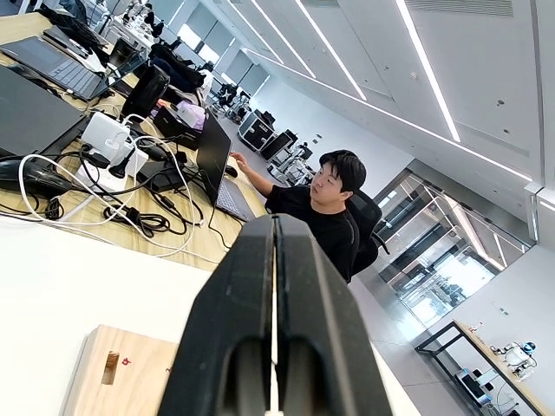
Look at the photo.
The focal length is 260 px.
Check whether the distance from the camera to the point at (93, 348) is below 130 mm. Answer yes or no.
No.
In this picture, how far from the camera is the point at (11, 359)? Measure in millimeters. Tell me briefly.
The camera sees the point at (11, 359) at a depth of 253 mm.
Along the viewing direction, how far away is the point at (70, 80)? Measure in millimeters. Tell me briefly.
In this image, the depth of the point at (70, 80) is roughly 825 mm.
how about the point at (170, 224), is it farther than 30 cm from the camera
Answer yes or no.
Yes.
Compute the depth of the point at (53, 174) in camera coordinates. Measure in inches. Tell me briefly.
In this image, the depth of the point at (53, 174) is roughly 17.2 in.
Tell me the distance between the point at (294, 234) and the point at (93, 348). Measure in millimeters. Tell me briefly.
The distance of the point at (294, 234) from the point at (93, 348) is about 336 mm.
